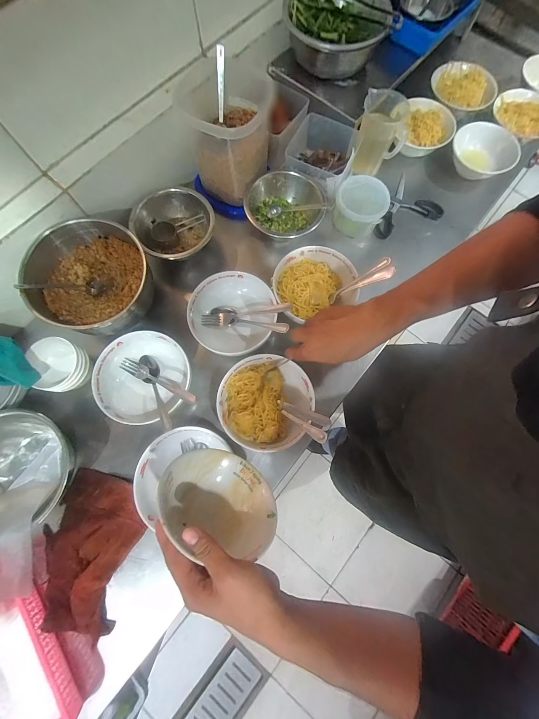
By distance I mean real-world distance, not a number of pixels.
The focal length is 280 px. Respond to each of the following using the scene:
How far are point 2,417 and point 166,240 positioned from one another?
44.5cm

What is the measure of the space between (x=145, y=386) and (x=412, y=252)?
2.167ft

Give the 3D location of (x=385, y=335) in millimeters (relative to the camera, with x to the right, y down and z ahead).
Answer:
(143, -29, 342)

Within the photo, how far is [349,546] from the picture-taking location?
130.7 centimetres

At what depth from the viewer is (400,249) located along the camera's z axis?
2.135 ft

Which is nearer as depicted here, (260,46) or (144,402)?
(144,402)

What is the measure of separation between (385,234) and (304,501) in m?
1.21

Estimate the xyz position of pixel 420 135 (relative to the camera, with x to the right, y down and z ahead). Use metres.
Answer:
(0.370, -0.549, 0.682)

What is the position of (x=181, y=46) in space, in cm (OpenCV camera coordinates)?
(-17.4, -61.6, 54.8)

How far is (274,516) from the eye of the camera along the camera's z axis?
0.36 meters

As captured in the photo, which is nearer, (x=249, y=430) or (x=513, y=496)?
(x=513, y=496)

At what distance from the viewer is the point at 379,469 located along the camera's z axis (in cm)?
47.6

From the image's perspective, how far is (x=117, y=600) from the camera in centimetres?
81.6

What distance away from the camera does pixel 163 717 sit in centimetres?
115.9

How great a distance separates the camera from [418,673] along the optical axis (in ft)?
0.86

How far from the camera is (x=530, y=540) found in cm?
16.8

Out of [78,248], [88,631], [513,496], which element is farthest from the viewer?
[78,248]

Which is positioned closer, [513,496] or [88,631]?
[513,496]

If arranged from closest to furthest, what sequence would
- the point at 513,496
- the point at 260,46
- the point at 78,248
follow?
1. the point at 513,496
2. the point at 78,248
3. the point at 260,46

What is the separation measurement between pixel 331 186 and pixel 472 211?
15.68 inches

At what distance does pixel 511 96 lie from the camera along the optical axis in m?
0.70

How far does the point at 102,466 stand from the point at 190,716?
143.7 cm

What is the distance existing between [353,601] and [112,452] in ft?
4.33
